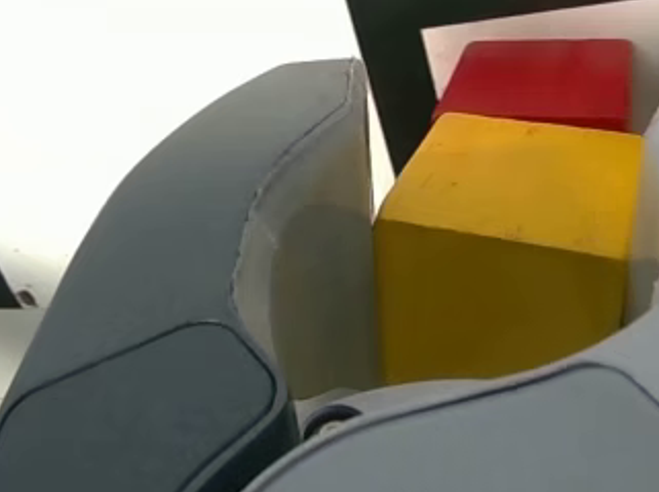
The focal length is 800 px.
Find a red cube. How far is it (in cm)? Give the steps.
Position in the image: (538, 78)
Edges: (450, 78), (630, 85)
Size in pixels = √((630 - 450)² + (85 - 78)²) = 180 px
Real size ≈ 4.0 cm
Depth = focal length × real size / size in pixels = 800 × 4.0 / 180 = 17.8 cm
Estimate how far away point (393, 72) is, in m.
0.21
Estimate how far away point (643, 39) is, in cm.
18.9
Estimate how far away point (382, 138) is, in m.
0.22
